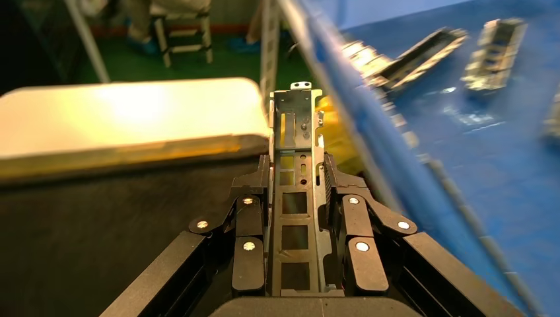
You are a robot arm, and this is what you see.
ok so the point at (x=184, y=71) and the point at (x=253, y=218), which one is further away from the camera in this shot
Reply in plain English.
Of the point at (x=184, y=71) and the point at (x=253, y=218), the one sitting further away is the point at (x=184, y=71).

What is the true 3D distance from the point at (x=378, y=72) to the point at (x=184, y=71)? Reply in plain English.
The distance separating the point at (x=378, y=72) and the point at (x=184, y=71) is roughly 209.9 centimetres.

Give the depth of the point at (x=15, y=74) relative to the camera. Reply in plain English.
From where the picture was taken, the point at (x=15, y=74) is about 158.7 centimetres away.

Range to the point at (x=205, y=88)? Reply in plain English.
The point at (x=205, y=88) lies at roughly 72.9 centimetres from the camera.

